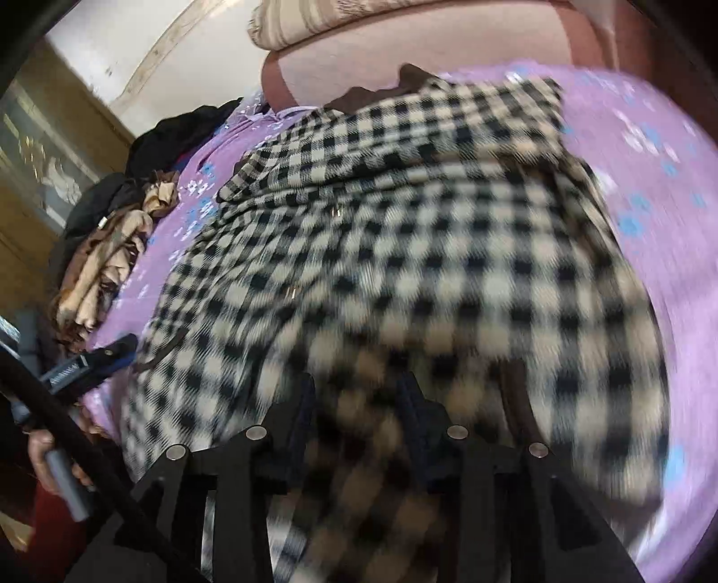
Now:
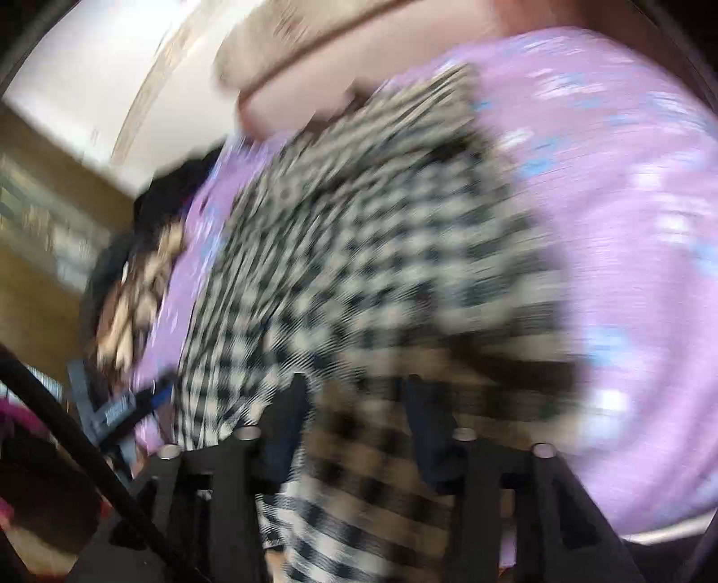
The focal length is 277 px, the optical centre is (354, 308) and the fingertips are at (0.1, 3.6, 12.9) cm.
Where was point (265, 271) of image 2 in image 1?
[265, 259]
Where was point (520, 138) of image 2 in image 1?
[605, 184]
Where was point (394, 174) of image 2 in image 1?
[456, 180]
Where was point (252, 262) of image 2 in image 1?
[248, 242]
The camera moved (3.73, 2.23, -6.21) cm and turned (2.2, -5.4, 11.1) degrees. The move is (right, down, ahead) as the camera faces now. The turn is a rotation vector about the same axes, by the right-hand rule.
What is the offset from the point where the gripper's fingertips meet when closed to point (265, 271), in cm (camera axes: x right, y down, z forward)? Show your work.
Same point in image 1: (265, 259)
Lens distortion: small
Without the rotation = (265, 259) rotated by (-2.2, 5.4, -11.1) degrees = (287, 286)
Disparity in x = 287 - 265 = 22 px
Pixels from centre = 287 - 354 = -67 px
Depth = (focal length * move right - pixels from centre * move ahead) / disparity = (277 * 3.73 - (-67) * (-6.21)) / 22 = (1033.21 - 416.07) / 22 = 617.14 / 22 = 28.1 cm
Right of the camera ≈ -9.5 cm
Down from the camera ≈ -3.8 cm
Offset = (right, down, depth) - fingertips = (-9.5, -3.8, 28.1) - (0.1, 3.6, 12.9) = (-9.6, -7.4, 15.2) cm
Between the fingers? no
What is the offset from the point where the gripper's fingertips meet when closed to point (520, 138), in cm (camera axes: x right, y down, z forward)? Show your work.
Same point in image 1: (605, 184)
Lens distortion: too large to triangulate
Estimated depth ≈ 17.4 cm
Right of the camera ≈ 14.4 cm
Down from the camera ≈ -14.7 cm
Offset = (right, down, depth) - fingertips = (14.4, -14.7, 17.4) - (0.1, 3.6, 12.9) = (14.3, -18.3, 4.5) cm
Between the fingers? no
